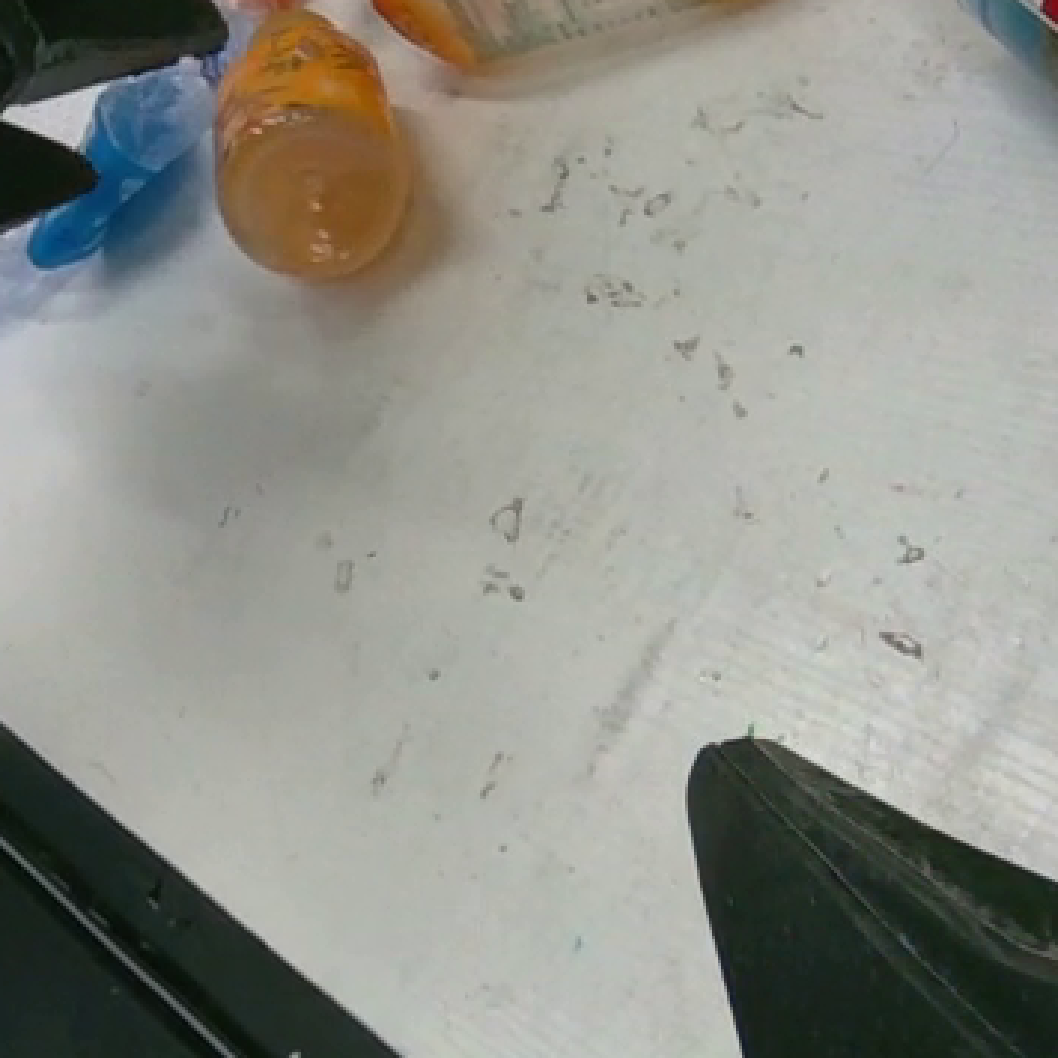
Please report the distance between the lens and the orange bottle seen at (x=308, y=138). Roughly 0.416 m.
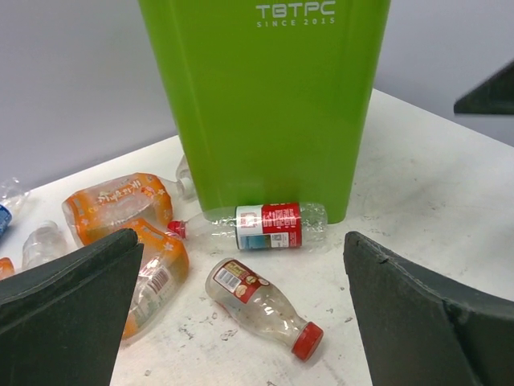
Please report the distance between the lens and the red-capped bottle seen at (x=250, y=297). Roughly 0.402 m.
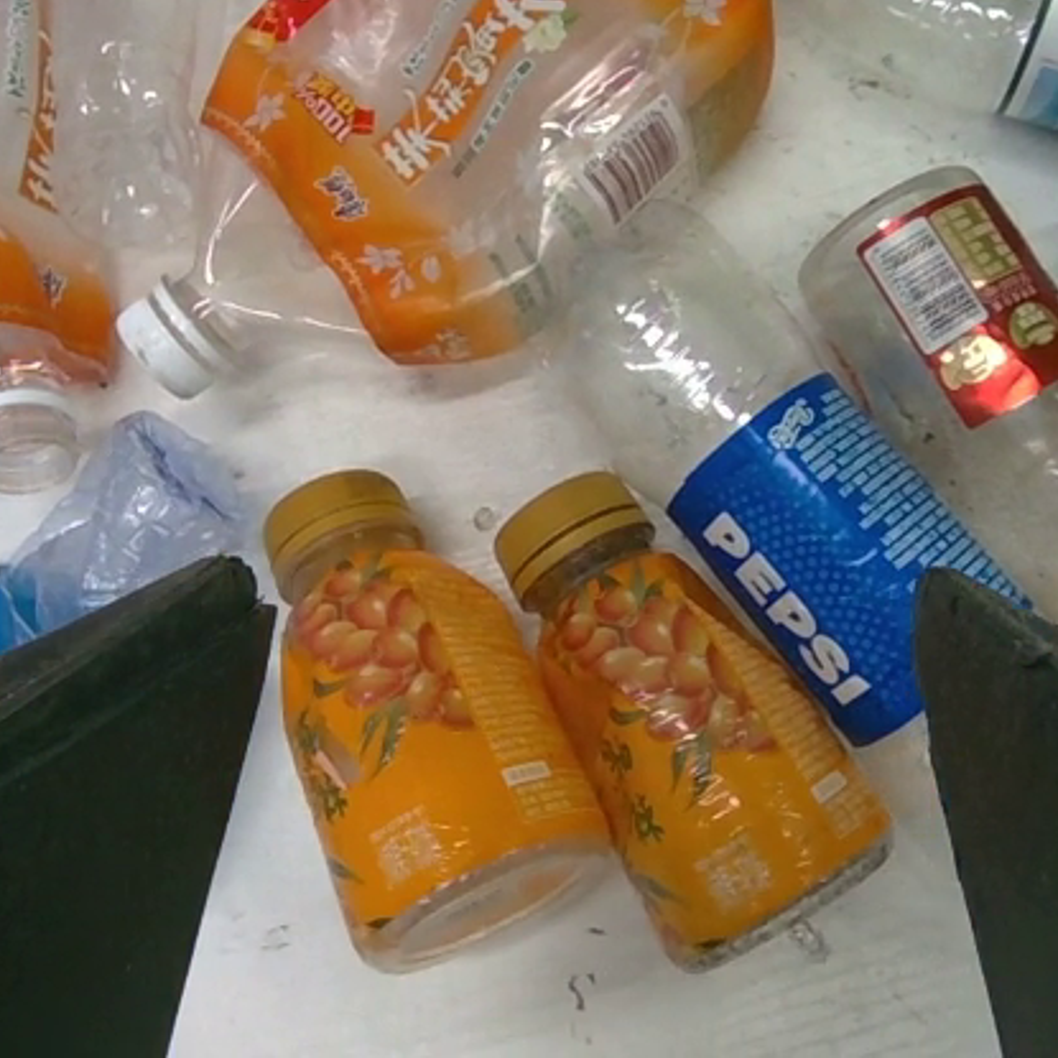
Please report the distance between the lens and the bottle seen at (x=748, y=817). Roughly 0.237 m.
